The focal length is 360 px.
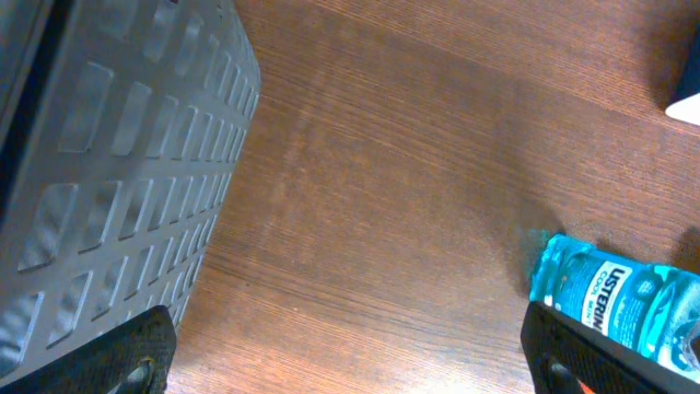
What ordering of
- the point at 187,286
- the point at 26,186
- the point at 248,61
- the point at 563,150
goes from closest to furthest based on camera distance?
1. the point at 26,186
2. the point at 248,61
3. the point at 187,286
4. the point at 563,150

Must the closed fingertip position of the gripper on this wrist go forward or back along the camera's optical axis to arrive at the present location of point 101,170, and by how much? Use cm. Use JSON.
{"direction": "forward", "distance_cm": 2.5}

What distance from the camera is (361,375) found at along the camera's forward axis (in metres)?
0.348

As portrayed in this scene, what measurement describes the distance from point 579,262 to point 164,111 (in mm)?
315

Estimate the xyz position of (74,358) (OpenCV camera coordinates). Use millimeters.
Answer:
(-52, 30, 65)

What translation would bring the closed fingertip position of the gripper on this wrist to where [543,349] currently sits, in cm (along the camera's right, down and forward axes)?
(4.8, 0.3, -0.9)

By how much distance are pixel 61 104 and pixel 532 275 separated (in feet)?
1.189

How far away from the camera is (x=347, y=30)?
33.0cm

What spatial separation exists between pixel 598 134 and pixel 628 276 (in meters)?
0.148

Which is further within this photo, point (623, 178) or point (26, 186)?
point (623, 178)

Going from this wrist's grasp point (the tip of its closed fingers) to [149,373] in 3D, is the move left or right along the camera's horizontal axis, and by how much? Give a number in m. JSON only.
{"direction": "left", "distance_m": 0.047}

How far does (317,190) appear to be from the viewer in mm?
339

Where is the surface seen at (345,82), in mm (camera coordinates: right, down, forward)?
(-6, -108, 333)

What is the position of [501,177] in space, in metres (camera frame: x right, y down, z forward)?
(0.142, -0.019, 0.335)

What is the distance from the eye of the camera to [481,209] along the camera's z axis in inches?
13.27

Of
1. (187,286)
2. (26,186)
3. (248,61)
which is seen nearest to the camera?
(26,186)

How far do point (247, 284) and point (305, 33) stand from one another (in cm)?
24.5

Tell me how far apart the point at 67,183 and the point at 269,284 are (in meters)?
0.255

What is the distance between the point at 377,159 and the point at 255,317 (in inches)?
7.67

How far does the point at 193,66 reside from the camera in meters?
0.168

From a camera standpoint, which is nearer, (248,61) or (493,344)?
(248,61)

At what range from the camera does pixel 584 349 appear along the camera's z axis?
71mm

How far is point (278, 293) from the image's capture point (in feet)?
1.132

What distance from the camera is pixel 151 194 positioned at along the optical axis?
16.8 centimetres

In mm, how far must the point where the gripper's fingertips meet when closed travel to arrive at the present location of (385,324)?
267

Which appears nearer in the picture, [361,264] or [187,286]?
[187,286]

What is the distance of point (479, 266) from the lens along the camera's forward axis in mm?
340
